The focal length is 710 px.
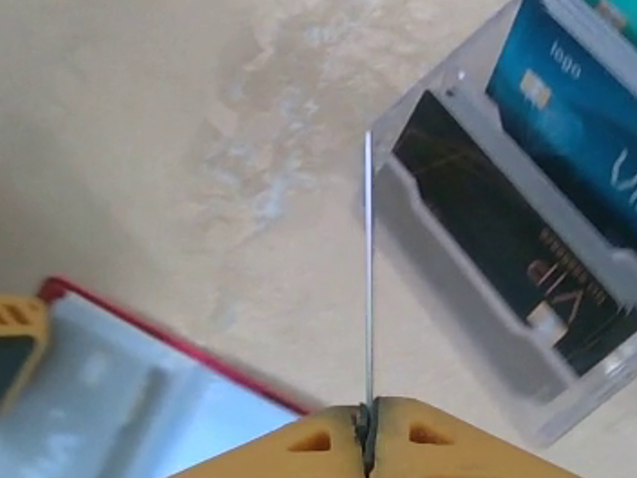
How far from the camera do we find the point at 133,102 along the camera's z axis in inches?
11.91

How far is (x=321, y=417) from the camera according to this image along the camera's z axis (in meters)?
0.087

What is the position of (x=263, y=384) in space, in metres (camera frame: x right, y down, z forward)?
(-0.019, 0.050, 0.256)

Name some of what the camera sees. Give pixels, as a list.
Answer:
- thin edge-on card (370,276)

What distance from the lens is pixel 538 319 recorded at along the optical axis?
7.84 inches

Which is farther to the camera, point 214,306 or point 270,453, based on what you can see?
point 214,306

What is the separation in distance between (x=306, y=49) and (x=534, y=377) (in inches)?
6.14

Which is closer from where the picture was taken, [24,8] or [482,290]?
[482,290]

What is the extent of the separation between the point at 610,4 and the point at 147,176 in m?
0.185

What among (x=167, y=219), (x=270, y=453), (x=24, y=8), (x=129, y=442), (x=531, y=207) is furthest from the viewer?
(x=24, y=8)

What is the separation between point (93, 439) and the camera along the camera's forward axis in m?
0.265

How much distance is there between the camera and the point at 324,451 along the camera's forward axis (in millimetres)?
79

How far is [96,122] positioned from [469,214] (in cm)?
17.4

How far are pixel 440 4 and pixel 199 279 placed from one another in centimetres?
14.3

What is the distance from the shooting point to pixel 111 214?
0.954ft

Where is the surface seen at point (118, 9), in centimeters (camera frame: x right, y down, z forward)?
(-8.9, -10.3, 31.8)

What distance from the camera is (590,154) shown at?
7.56 inches

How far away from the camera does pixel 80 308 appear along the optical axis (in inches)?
11.13
